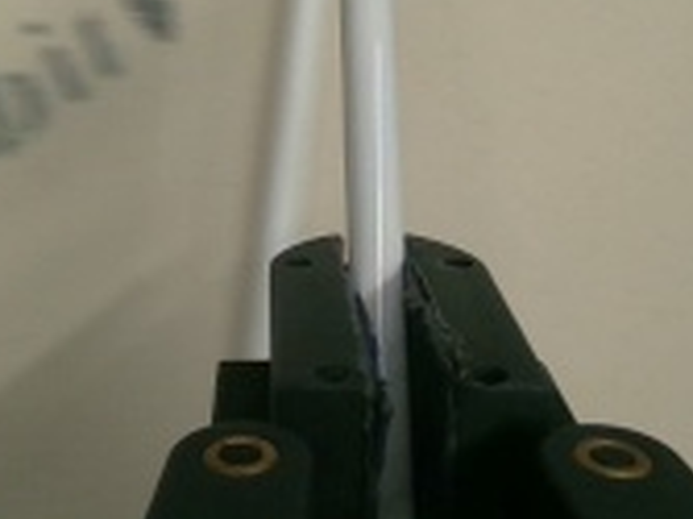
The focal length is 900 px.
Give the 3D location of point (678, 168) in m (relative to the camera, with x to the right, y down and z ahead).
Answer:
(0.067, -0.019, 0.188)

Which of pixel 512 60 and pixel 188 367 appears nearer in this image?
pixel 188 367

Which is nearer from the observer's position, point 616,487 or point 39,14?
point 616,487

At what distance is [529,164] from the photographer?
0.589 feet

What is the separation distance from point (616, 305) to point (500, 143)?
3.8cm

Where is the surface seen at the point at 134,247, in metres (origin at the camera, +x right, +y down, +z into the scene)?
(-0.037, -0.002, 0.154)

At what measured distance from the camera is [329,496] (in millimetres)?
76

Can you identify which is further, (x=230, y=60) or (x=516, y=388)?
(x=230, y=60)

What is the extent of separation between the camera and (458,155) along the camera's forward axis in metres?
0.176

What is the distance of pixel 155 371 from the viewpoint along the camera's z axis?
147 millimetres

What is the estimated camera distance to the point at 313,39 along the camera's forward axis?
17.8cm

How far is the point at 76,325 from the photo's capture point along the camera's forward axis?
146mm

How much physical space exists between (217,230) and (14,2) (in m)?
0.059

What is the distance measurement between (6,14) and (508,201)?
3.97 inches

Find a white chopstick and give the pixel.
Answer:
(367, 10)

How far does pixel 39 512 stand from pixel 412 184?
87mm

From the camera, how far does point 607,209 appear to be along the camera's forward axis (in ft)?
0.591

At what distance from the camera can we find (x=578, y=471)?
0.229 feet
